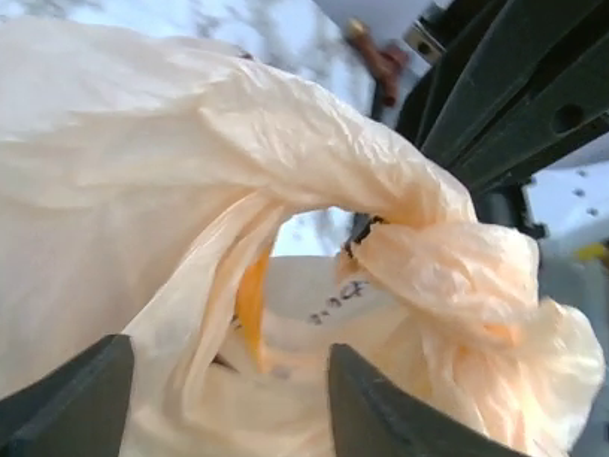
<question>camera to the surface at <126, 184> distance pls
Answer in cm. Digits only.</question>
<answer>16.2</answer>
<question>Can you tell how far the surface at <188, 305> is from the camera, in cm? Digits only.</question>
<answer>16.6</answer>
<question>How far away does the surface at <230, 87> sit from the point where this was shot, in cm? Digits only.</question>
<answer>15.5</answer>
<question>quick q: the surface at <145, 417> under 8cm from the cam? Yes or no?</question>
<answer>no</answer>
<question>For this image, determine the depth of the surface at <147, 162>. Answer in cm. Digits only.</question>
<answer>16.0</answer>
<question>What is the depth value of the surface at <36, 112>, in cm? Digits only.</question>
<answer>14.6</answer>
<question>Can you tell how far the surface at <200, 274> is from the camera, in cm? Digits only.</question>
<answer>16.7</answer>
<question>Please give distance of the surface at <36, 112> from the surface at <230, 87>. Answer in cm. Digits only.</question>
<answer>5.0</answer>
